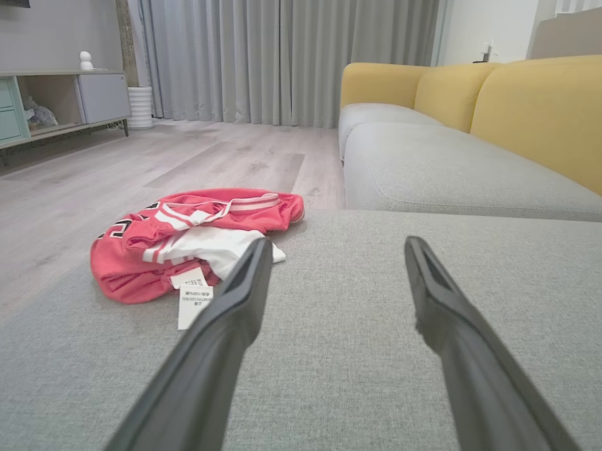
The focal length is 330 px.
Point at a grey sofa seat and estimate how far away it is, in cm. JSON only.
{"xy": [421, 169], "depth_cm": 79.2}
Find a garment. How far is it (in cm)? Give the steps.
Pixel: (194, 230)
Edges: (91, 264), (303, 212)
Span in the image = sqrt((303 - 91)^2 + (264 - 212)^2) = 218 px
Physical span ≈ 22.0 cm
Depth = focal length * physical span / span in the image = 330 * 22.0 / 218 = 33.3 cm
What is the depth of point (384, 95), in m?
2.778
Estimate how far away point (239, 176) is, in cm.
187.5
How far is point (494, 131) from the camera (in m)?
1.403
